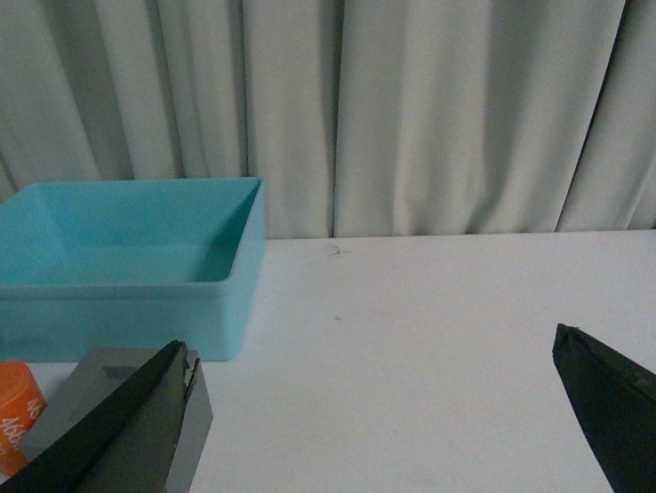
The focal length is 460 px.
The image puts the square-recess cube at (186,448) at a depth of 34.0 centimeters.
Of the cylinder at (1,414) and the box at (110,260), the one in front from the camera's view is the cylinder.
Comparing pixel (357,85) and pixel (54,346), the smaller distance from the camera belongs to pixel (54,346).
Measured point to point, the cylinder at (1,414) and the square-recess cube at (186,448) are 13.1 centimeters apart.
